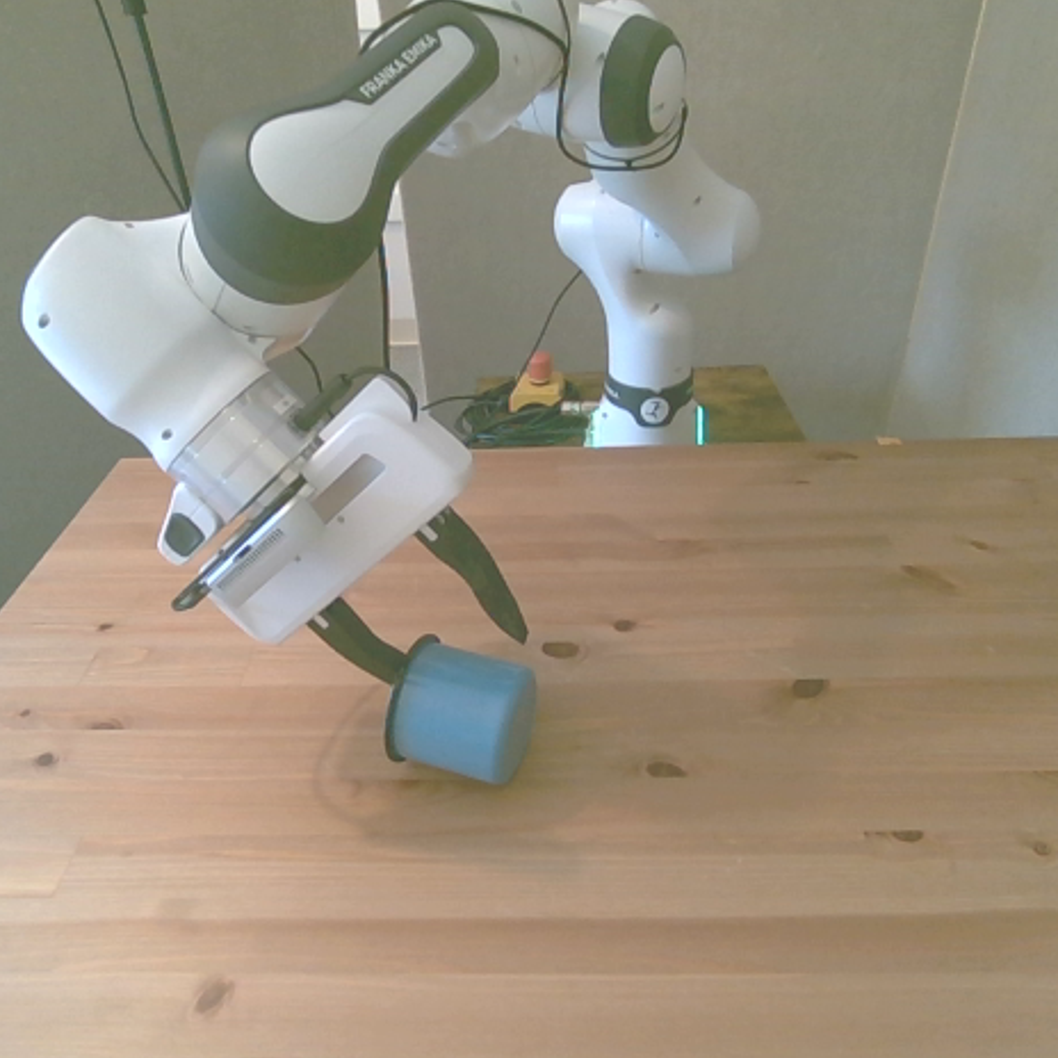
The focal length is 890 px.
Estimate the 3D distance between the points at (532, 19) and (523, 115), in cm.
12.1
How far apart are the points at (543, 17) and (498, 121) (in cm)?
13.7
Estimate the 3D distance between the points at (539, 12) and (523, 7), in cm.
2.3
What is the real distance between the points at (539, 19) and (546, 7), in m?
0.017
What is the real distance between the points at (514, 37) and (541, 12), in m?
0.048
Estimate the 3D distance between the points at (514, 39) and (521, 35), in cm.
1.0
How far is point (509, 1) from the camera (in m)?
0.642
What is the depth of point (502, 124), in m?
0.809
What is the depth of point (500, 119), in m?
0.802
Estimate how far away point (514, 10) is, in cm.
64.5
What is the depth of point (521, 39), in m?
0.654
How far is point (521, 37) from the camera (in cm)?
65.3
